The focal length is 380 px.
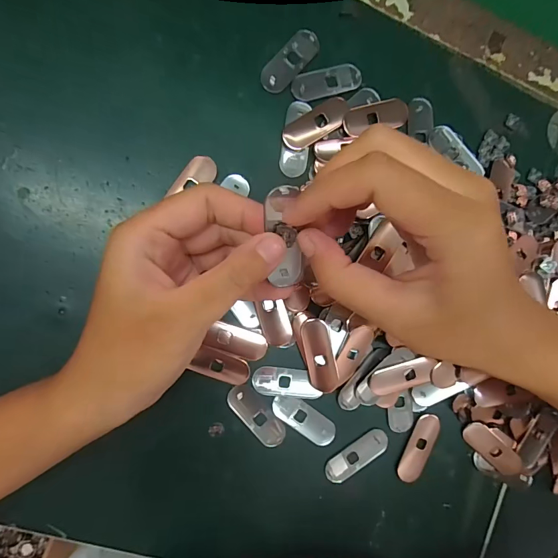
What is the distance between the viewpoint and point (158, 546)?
0.867 feet

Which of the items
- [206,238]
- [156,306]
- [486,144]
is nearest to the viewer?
[156,306]

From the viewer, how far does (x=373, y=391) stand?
0.873 ft

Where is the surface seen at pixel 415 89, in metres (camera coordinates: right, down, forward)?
(0.098, -0.136, 0.271)

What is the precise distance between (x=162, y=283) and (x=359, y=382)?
16.2 centimetres

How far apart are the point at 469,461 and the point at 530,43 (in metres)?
0.321

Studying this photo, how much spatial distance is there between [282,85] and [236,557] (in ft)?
1.047

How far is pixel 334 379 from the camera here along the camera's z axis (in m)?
0.256

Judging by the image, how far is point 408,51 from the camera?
0.270 m

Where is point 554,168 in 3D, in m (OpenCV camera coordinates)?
(0.214, -0.086, 0.294)

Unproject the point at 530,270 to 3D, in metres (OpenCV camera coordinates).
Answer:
(0.184, -0.006, 0.276)

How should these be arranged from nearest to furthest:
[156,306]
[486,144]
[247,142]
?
1. [156,306]
2. [247,142]
3. [486,144]

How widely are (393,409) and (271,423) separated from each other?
0.287 ft

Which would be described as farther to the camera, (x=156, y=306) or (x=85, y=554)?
(x=85, y=554)

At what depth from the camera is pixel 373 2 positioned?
268mm

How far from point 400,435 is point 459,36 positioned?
296mm

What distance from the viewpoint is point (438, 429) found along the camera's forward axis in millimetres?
276

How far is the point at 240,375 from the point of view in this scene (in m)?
0.252

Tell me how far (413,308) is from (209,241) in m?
0.101

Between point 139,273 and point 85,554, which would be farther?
point 85,554

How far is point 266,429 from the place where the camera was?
0.256 meters

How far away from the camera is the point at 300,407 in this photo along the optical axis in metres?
0.260

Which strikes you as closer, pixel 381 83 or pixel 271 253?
pixel 271 253
